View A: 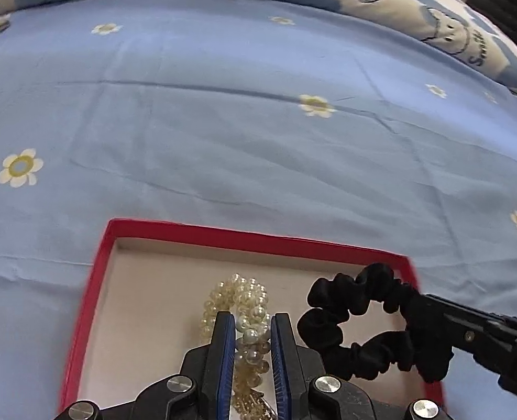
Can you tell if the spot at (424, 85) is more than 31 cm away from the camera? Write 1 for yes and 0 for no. 1
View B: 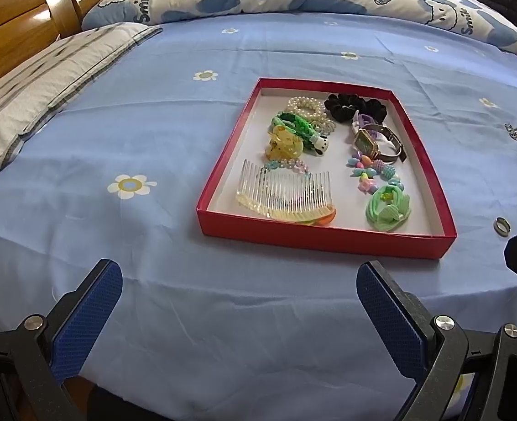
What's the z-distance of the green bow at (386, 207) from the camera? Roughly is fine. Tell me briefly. It's about 22 cm away.
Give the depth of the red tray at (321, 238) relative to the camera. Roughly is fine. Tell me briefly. The depth is 21 cm.
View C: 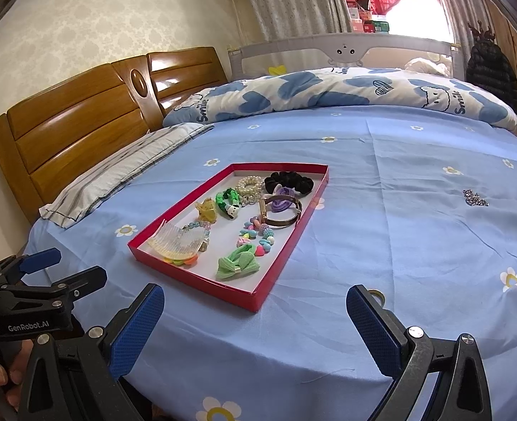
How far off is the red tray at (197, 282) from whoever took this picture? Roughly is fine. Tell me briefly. Maybe 21 cm.
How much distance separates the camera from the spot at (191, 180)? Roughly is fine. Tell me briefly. Its depth is about 50 cm.
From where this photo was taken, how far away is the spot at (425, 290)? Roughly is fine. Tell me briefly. That's 16 cm.
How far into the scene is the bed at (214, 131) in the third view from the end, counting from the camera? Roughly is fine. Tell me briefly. Looks like 30 cm.
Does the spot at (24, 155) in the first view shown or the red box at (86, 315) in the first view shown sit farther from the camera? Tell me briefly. The spot at (24, 155) in the first view shown is further away.
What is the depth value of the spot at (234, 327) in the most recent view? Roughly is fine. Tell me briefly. 18 cm.
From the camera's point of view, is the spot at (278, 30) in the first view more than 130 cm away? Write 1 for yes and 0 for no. 0
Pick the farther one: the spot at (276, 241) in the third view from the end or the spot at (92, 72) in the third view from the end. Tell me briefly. My answer is the spot at (92, 72) in the third view from the end.
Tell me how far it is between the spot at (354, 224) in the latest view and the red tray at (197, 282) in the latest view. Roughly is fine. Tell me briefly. I get 21 cm.
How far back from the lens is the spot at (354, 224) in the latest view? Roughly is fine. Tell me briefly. Its depth is about 27 cm.
